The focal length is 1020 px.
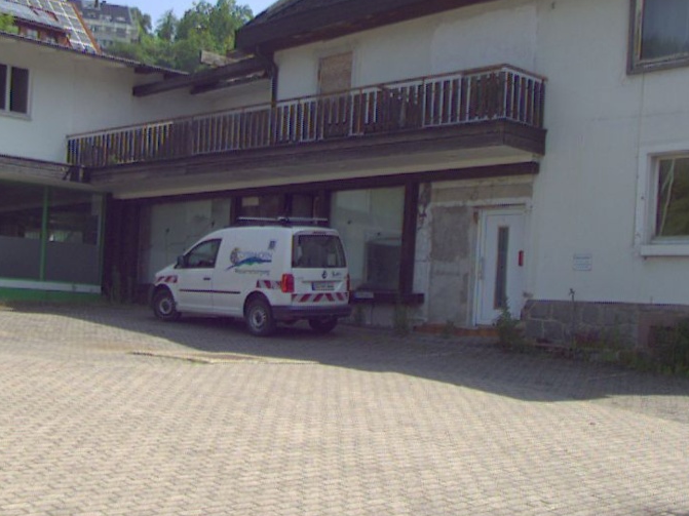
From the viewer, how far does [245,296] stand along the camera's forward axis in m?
17.5

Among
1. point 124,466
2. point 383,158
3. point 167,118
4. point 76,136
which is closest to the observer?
point 124,466

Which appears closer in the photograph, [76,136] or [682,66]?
[682,66]

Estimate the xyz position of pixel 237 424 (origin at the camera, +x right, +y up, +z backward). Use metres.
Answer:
(-0.91, -1.36, -8.57)

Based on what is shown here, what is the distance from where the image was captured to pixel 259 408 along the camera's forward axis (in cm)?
928

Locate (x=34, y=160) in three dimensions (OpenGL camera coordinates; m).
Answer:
(-7.36, 2.26, -23.62)

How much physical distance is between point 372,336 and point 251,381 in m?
7.07

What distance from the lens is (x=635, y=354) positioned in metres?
16.0

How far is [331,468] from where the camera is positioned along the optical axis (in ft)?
24.1

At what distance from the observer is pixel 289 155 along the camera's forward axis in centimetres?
2034

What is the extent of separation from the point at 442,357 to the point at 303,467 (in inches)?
318

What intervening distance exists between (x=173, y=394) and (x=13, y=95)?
18.3 m

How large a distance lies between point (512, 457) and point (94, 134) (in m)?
19.9

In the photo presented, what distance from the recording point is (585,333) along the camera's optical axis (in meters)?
16.8

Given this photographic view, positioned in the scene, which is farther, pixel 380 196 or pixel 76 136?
pixel 76 136

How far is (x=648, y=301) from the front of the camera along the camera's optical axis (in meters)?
16.5

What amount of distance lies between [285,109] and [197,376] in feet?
41.0

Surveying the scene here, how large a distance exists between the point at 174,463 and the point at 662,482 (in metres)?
3.73

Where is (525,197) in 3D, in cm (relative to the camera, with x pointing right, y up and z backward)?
(305, 99, -1824)

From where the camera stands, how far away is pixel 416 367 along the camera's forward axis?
13759 millimetres

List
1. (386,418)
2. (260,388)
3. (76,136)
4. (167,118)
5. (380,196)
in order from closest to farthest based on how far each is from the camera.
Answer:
(386,418), (260,388), (380,196), (76,136), (167,118)

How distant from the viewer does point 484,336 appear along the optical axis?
59.1 ft
